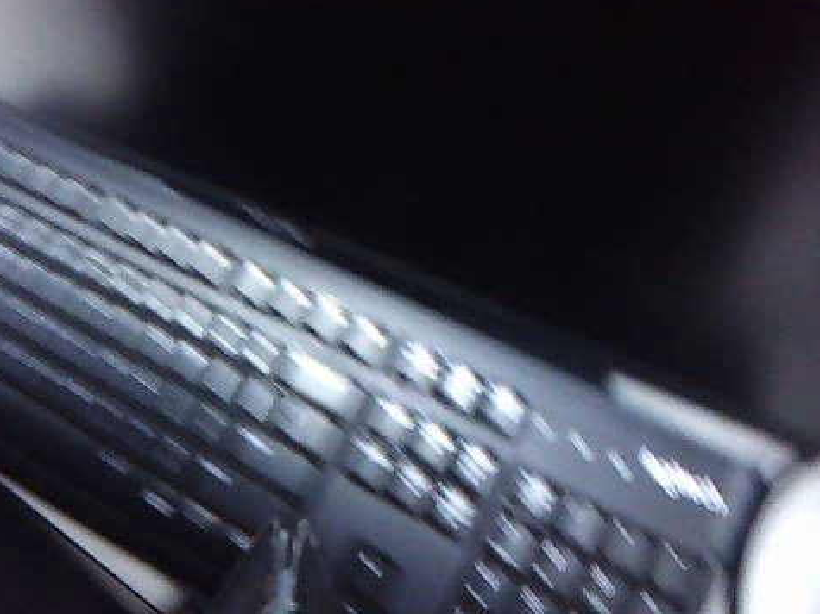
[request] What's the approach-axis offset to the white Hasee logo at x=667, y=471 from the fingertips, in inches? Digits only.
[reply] 6.0
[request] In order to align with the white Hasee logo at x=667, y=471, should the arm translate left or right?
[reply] right
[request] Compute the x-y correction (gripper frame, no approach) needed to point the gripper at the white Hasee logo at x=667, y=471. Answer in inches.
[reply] right 4.9 / down 6.3
